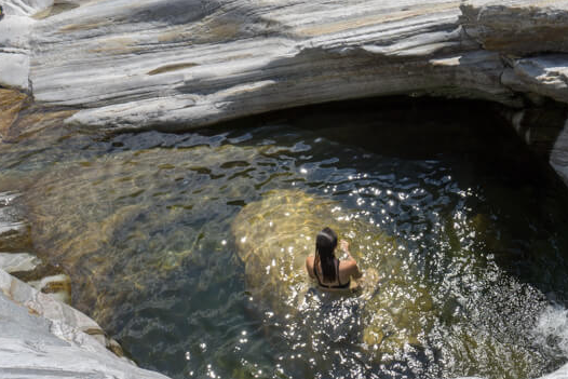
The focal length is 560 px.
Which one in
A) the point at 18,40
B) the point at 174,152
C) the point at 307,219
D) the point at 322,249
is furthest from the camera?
the point at 18,40

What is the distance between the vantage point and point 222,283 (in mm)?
7030

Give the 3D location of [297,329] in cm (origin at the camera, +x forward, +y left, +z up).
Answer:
(629, -17, -159)

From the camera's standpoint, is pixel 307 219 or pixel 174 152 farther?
pixel 174 152

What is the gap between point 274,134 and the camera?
9709 millimetres

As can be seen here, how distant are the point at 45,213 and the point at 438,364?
5877 mm

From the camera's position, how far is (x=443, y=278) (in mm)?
6578

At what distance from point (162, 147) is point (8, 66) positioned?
409cm

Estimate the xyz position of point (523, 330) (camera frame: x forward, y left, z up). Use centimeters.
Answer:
(576, -264, -157)

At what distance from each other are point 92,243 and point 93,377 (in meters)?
4.22

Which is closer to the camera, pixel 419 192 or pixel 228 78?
pixel 419 192

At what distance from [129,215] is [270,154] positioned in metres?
2.35

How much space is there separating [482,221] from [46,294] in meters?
5.48

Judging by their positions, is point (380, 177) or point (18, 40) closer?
point (380, 177)

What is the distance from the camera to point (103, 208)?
27.8 feet

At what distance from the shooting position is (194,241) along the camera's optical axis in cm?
770

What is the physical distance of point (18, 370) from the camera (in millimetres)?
3992

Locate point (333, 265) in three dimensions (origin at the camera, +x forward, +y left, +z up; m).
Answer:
(6.32, -0.57, -0.87)

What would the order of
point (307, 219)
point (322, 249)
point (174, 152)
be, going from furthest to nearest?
point (174, 152)
point (307, 219)
point (322, 249)

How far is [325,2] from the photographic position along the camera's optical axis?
9.58 metres

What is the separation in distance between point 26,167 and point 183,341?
474 centimetres

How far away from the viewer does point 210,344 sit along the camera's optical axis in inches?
249

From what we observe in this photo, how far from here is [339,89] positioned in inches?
375
